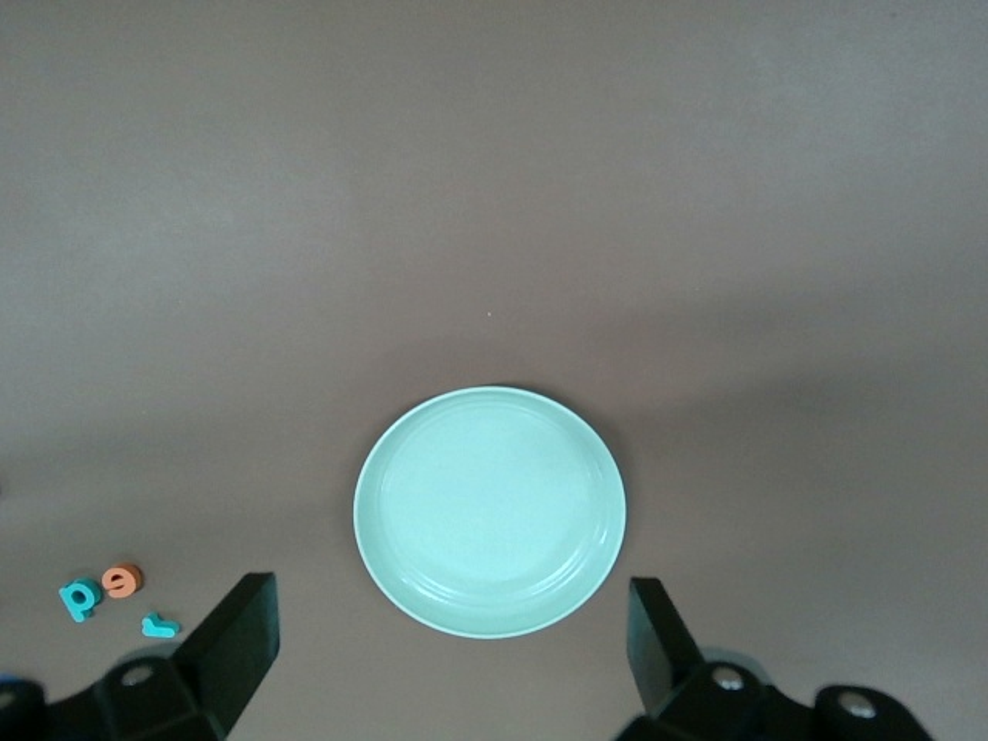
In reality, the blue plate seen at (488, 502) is 19.8 centimeters wide.
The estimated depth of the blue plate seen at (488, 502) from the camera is 45.4 centimeters.
